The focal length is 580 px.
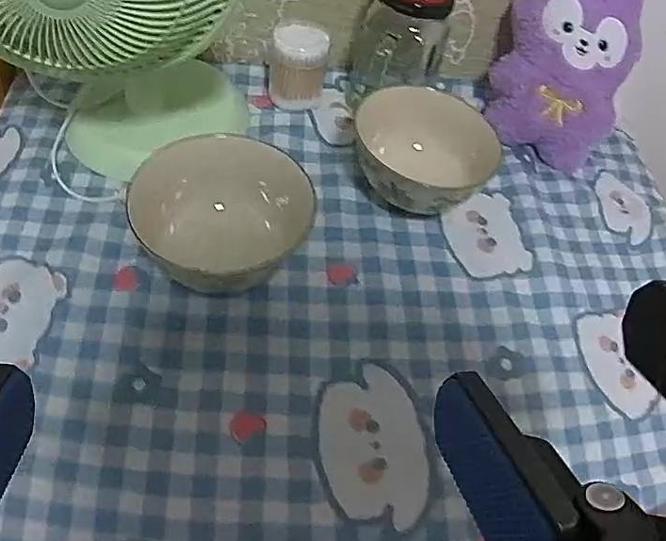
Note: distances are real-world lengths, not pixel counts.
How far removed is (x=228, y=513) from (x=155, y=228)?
0.20 m

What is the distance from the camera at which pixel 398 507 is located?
347mm

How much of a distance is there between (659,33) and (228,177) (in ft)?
1.79

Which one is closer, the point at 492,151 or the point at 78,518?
the point at 78,518

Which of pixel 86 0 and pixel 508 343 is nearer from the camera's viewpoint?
pixel 86 0

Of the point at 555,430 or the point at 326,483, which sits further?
the point at 555,430

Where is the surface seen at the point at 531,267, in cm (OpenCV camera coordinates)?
(17.3, 0.0, 48.1)

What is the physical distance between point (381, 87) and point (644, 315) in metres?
0.42

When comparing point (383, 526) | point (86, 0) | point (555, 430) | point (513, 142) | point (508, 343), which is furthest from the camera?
point (513, 142)

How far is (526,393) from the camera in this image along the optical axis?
0.41 meters

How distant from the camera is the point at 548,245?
493 millimetres

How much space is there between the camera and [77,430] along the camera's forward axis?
1.104ft

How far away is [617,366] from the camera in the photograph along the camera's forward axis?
437mm

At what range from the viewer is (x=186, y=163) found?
0.41 meters

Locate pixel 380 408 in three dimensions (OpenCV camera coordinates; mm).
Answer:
(34, 94, 387)

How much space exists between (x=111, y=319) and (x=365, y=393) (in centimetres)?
18.4

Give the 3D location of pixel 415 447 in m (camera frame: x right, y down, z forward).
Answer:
(0.058, 0.118, 0.374)

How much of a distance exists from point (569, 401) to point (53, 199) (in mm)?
444

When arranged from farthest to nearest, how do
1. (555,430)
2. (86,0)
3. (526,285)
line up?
(526,285) → (555,430) → (86,0)

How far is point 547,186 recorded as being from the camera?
548 mm

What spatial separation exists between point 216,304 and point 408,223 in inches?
7.03

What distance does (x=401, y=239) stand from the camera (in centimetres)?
47.8

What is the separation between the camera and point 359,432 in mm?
374
